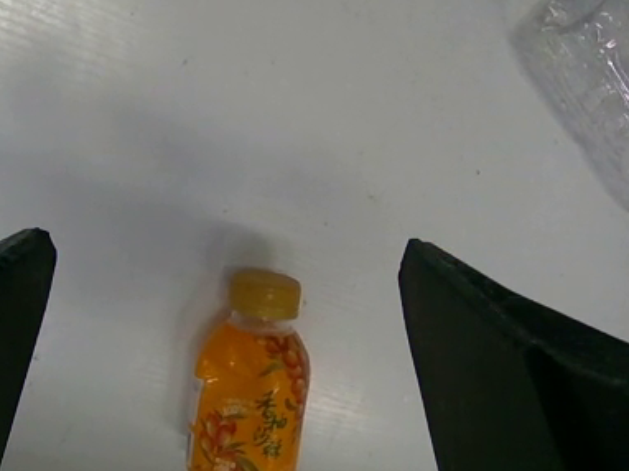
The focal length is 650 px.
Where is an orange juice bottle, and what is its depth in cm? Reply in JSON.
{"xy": [252, 369], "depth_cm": 34.0}
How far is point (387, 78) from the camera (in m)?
0.388
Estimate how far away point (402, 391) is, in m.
0.432
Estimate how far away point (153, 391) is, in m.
0.378
